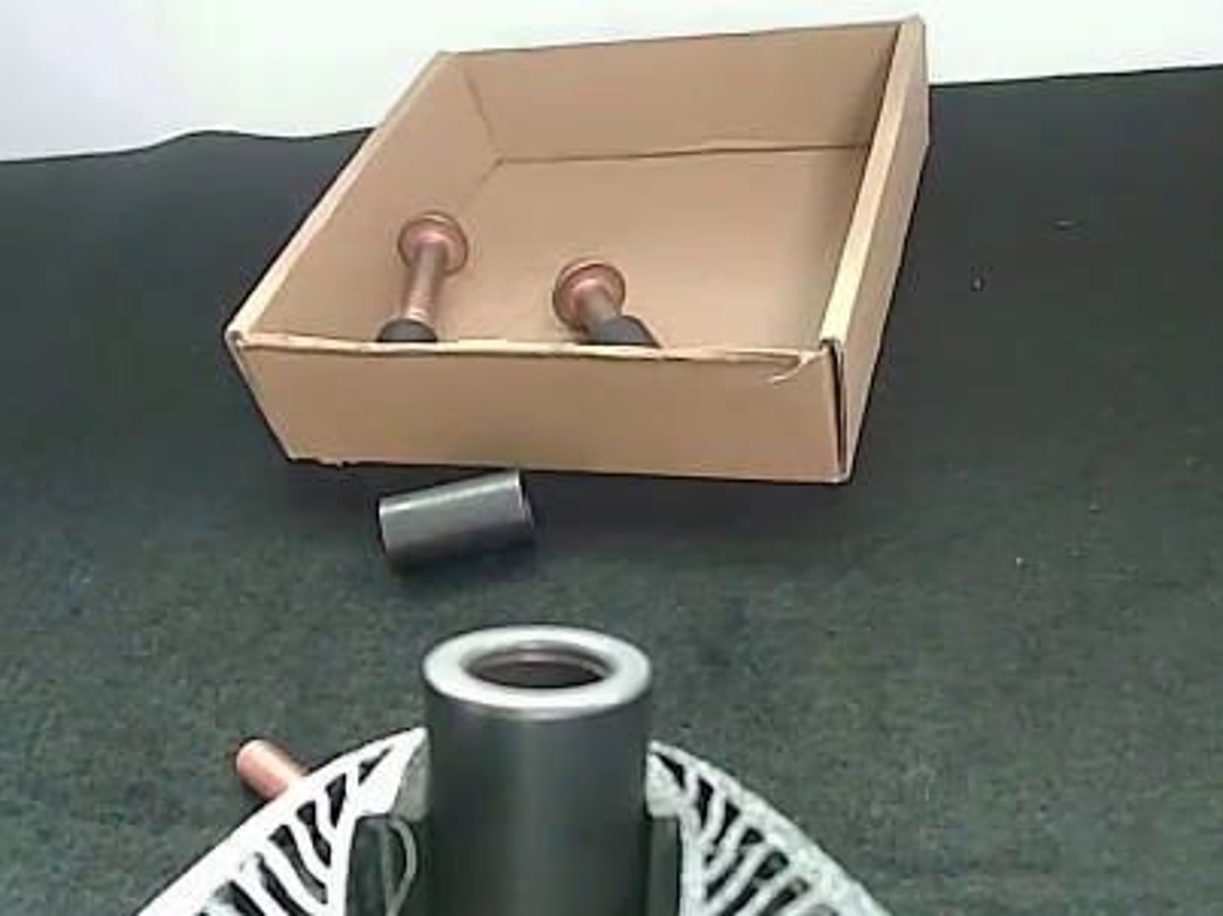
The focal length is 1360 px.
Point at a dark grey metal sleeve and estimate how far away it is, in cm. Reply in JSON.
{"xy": [535, 872], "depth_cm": 11.5}
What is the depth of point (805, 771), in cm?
26.8
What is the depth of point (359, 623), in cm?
32.3
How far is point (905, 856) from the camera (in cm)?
24.9
